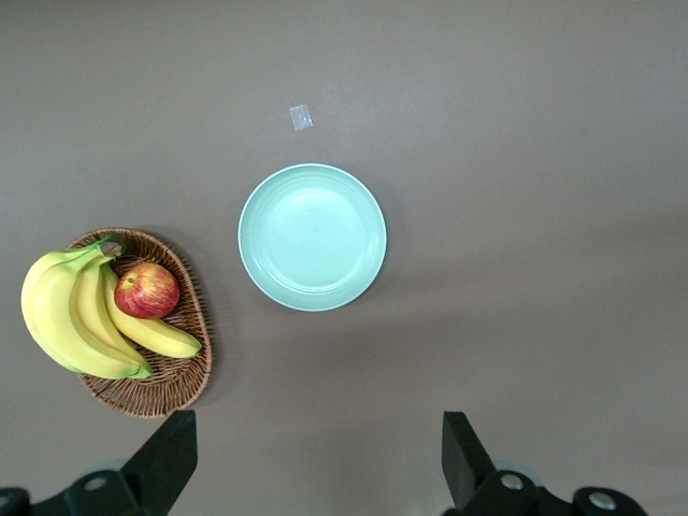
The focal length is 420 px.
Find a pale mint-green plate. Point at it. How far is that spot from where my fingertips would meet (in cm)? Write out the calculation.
Where the fingertips would meet: pixel (321, 420), depth ≈ 16.4 cm
Pale mint-green plate: pixel (312, 223), depth ≈ 57.1 cm
Ahead = object depth - fingertip depth = 57.1 - 16.4 = 40.7 cm
Right of the fingertips ≈ -3.8 cm
Down from the fingertips ≈ -11.6 cm
Straight-line distance = √(ahead² + right² + down²) = √(40.7² + (-3.8)² + (-11.6)²) = 42.5 cm
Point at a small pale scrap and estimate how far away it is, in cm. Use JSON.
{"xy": [302, 120], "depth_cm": 55.2}
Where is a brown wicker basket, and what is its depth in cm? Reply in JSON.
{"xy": [177, 381], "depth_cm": 61.7}
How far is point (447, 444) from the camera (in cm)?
14.0
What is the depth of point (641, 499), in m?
0.63
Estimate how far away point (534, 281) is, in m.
0.58
